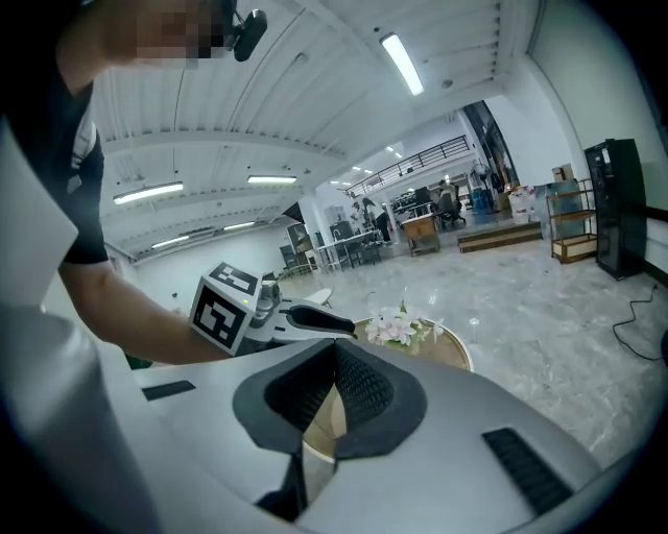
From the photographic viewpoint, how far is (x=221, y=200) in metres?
3.636

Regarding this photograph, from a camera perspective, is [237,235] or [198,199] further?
[237,235]

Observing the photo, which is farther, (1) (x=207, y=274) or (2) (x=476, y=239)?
(2) (x=476, y=239)

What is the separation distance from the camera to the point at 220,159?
84.65 inches

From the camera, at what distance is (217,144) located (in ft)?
5.368

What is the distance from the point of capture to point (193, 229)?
4113 millimetres

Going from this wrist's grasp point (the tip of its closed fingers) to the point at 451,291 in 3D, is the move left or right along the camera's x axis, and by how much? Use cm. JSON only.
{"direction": "right", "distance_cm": 126.3}

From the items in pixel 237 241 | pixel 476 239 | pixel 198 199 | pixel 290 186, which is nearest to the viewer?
pixel 476 239

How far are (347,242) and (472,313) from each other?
3.532 m

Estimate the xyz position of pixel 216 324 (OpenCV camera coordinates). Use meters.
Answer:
(-0.118, 0.065, 0.131)

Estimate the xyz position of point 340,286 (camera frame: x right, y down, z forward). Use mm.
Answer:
(138, 500, 3035)

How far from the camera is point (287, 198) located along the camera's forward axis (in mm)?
5101

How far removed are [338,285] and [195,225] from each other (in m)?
4.895

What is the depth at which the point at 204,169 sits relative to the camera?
2.173m

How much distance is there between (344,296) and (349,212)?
3.418 m

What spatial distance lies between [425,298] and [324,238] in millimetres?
3803

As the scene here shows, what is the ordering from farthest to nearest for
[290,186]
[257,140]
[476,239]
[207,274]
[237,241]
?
[237,241], [290,186], [476,239], [257,140], [207,274]

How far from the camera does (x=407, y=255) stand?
3584 millimetres

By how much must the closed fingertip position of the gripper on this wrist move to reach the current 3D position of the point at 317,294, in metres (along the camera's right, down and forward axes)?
(-0.141, 0.264, 1.333)

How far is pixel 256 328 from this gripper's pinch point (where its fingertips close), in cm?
8.8

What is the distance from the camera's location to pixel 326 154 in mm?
3180

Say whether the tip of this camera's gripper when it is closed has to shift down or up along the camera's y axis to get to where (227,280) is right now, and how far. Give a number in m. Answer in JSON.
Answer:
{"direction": "up", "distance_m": 0.032}

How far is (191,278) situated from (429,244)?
7.331m

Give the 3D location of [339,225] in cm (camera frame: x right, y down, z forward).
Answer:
(18.2, -105.3, 465.9)

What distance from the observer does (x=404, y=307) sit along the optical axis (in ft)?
1.501

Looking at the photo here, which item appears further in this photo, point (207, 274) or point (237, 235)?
point (237, 235)

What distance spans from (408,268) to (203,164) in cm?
411.1
